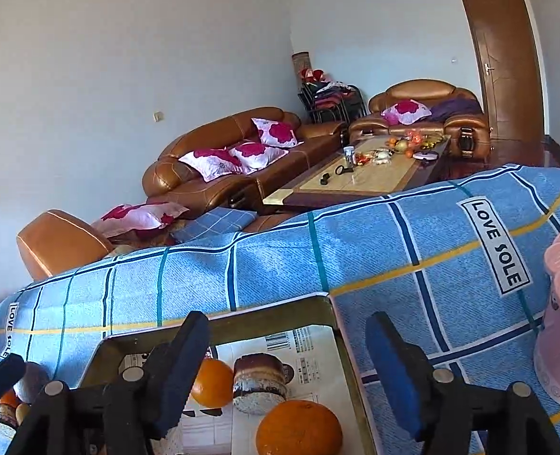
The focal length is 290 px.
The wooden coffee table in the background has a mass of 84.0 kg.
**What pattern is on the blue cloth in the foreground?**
The blue cloth has stripes in dark, white, yellow and green tones.

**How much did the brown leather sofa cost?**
Can't tell from the photo.

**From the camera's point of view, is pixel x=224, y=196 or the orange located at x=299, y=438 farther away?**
Pixel x=224, y=196.

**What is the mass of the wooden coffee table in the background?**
The wooden coffee table has a mass of 84.0 kg.

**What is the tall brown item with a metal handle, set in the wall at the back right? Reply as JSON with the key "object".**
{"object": "door"}

